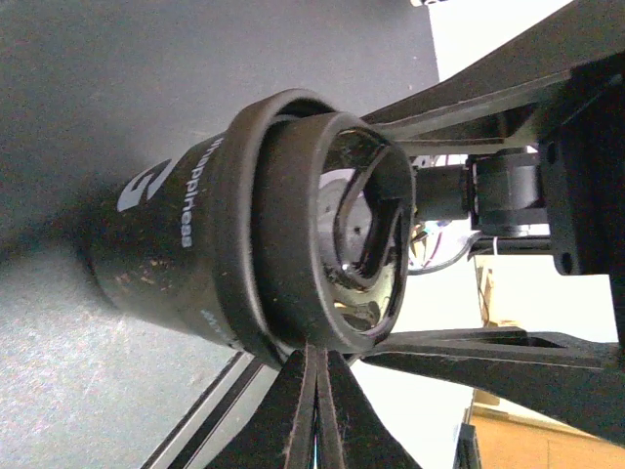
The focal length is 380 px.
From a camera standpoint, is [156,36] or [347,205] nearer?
[347,205]

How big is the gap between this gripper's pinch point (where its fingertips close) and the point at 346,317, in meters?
0.02

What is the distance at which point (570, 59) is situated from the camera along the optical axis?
0.09 m

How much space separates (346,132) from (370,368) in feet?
1.02

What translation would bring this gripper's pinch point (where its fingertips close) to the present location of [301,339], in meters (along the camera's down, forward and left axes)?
(-0.007, 0.002, 0.004)

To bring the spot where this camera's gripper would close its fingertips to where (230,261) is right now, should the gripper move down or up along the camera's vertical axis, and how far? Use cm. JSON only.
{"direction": "up", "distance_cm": 2.8}

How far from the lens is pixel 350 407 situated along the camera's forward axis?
0.06 m

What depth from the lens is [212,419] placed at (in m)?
0.20

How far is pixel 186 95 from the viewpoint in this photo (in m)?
0.19

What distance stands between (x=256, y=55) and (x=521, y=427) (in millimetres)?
3542

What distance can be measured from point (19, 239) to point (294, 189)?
4.18 inches

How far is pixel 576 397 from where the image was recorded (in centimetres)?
8.8

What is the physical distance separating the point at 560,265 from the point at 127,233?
151 millimetres

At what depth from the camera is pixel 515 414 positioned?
314.0 centimetres

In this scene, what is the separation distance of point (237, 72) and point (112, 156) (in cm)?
9.8

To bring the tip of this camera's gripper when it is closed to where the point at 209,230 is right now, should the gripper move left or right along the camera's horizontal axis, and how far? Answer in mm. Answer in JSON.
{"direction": "left", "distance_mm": 25}

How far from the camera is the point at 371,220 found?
0.423 ft

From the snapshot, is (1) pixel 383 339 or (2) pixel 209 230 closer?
(2) pixel 209 230

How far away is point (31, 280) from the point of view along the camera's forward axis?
13.3 centimetres

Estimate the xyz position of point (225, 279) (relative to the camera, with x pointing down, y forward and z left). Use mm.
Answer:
(10, 88, 20)

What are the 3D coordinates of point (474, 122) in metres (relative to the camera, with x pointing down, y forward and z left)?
(-0.040, 0.134, -0.056)

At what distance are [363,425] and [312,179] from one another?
0.171 ft

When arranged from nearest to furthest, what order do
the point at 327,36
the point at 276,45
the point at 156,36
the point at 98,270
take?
the point at 98,270 < the point at 156,36 < the point at 276,45 < the point at 327,36

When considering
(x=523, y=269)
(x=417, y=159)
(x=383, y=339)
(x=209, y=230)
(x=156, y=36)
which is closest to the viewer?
(x=209, y=230)

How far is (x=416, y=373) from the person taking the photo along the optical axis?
10.8cm

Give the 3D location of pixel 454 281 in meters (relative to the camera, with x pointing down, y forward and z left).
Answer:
(0.078, 0.669, -0.246)

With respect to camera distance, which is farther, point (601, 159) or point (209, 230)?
point (601, 159)
